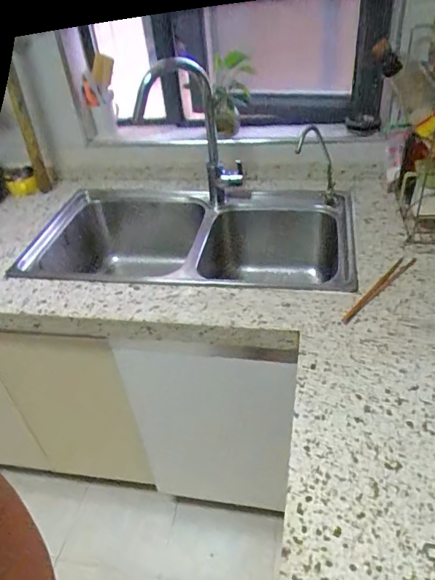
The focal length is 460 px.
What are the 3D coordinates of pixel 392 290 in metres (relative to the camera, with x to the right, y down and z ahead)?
(0.326, 0.001, 0.862)

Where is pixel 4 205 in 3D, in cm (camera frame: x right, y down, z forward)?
(-56.1, -22.2, 122.0)

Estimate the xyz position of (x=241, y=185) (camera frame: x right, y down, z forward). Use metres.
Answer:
(0.059, -0.252, 1.119)

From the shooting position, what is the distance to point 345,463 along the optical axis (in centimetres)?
60.6

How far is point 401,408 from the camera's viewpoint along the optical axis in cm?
66.3

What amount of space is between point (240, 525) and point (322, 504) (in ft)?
2.717

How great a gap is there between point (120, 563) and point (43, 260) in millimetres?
832

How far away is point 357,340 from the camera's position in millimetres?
774

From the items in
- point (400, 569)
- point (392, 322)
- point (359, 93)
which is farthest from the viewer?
point (359, 93)

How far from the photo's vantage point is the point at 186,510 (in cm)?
134.6

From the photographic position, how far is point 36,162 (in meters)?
1.236

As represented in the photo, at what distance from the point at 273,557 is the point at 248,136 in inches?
43.53

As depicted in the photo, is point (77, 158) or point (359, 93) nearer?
point (359, 93)

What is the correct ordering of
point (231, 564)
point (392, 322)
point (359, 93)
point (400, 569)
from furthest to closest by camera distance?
point (231, 564) → point (359, 93) → point (392, 322) → point (400, 569)

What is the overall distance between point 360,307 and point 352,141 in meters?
0.548

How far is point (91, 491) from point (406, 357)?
41.63 inches

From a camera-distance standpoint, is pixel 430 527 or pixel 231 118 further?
pixel 231 118

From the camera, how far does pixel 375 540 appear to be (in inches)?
20.93

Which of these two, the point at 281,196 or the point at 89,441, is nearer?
the point at 281,196

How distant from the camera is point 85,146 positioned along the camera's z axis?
4.176 feet

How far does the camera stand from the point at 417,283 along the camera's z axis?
2.847 feet

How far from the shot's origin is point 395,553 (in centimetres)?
52.0

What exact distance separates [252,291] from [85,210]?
1.904 feet
